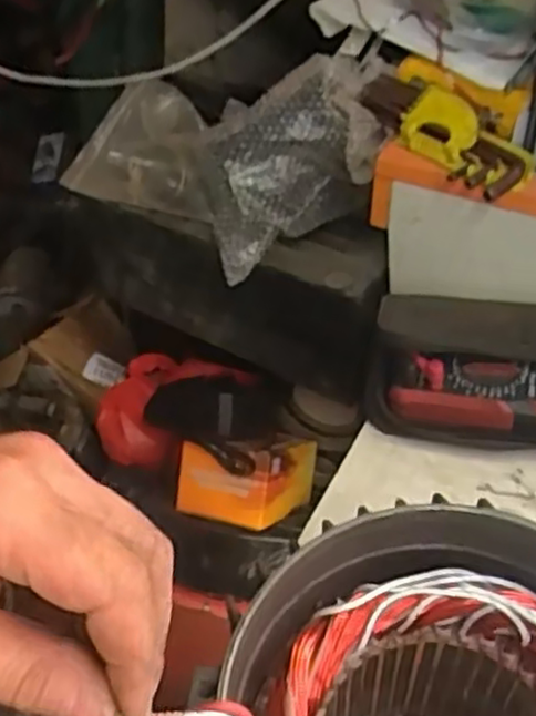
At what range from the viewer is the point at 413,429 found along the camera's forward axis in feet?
1.926

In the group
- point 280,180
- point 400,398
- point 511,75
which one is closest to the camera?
point 400,398

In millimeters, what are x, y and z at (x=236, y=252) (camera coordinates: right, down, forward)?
(-28, -97, 750)

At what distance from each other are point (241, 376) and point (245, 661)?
66.9 cm

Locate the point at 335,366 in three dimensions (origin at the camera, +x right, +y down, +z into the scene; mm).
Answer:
(66, 8, 789)

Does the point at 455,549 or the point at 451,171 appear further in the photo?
the point at 451,171

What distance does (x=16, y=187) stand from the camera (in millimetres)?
2204

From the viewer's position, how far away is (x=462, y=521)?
31.8 centimetres

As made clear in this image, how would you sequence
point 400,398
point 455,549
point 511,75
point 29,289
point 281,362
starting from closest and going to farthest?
point 455,549 < point 400,398 < point 511,75 < point 281,362 < point 29,289

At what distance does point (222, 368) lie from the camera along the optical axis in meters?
0.977

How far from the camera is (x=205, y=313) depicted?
2.809 feet

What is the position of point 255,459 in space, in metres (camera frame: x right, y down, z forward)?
(-0.013, 0.106, 0.841)

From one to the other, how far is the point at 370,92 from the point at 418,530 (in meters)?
0.466

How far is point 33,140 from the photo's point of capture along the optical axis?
2.107m

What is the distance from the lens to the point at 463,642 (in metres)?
0.334

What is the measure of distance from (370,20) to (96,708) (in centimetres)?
62.2

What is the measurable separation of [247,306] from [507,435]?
0.327 meters

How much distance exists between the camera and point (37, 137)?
2.102 metres

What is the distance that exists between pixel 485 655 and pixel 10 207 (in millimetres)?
1887

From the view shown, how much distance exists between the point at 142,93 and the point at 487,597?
2.320 ft

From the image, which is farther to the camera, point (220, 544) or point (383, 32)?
point (220, 544)

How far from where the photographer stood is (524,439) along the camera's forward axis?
0.566 metres

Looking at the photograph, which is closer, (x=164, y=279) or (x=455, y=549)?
(x=455, y=549)
